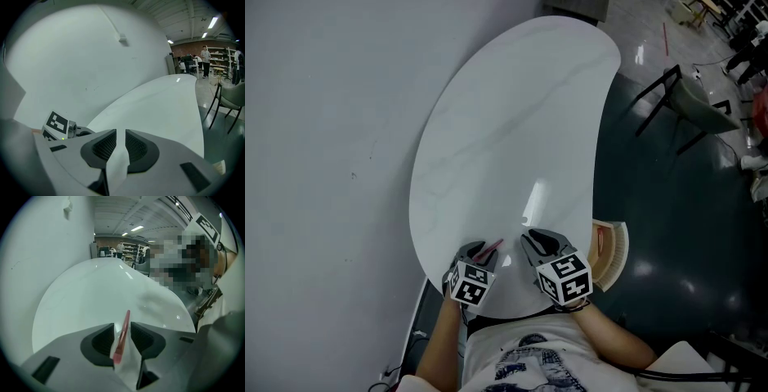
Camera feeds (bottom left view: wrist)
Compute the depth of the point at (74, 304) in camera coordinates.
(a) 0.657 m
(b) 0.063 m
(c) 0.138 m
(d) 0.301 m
c
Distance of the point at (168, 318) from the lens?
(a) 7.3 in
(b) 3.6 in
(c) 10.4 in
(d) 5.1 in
d
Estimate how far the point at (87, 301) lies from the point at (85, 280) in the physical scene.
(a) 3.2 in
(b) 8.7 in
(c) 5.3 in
c
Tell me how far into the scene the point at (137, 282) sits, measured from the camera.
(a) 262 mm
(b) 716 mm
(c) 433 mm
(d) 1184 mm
a
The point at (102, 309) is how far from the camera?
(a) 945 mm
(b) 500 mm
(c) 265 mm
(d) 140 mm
d
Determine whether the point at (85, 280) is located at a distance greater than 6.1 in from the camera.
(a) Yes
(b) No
a
